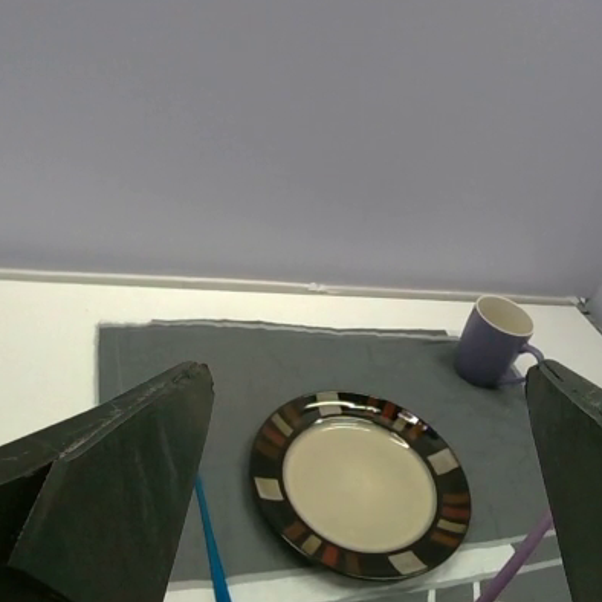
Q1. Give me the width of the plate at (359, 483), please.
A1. Probably around 22.1 cm.

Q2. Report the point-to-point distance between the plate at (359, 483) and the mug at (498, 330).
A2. Just about 26.6 cm.

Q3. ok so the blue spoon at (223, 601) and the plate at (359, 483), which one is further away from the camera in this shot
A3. The plate, by depth.

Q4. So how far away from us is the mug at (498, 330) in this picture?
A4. Looks like 74.3 cm.

